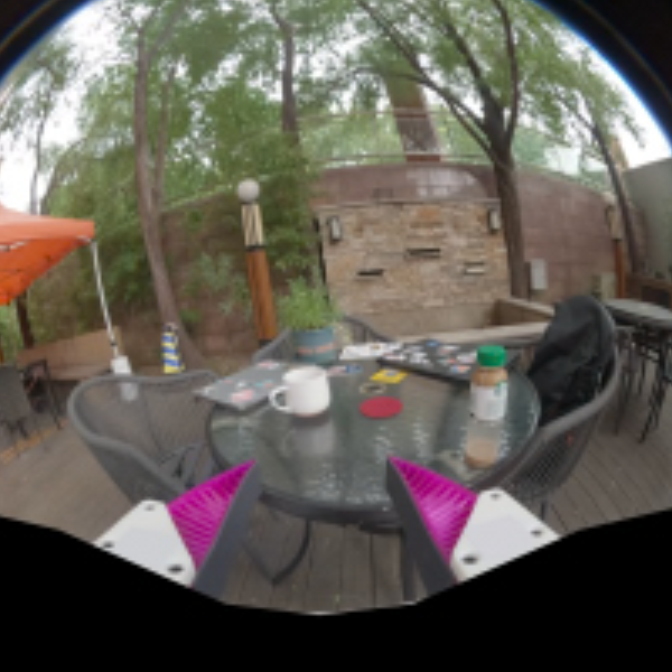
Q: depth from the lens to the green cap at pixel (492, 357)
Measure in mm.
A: 327 mm
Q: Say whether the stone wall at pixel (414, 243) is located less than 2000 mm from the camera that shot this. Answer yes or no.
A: No
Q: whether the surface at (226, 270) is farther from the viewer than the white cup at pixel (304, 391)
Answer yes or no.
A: Yes
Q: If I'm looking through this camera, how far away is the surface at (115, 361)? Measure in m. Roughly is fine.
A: 2.64 m
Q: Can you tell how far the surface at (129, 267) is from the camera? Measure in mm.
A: 3071 mm
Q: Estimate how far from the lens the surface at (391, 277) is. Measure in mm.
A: 3664 mm
